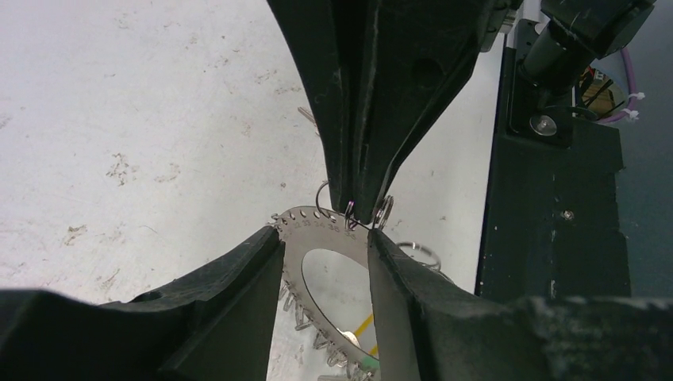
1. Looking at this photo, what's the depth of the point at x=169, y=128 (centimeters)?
35.5 centimeters
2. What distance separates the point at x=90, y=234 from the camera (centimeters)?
30.0 centimeters
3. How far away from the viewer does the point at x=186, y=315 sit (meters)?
0.060 meters
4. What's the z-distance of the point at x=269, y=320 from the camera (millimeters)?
127 millimeters
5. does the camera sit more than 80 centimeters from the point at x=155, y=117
No
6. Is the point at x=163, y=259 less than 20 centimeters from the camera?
No
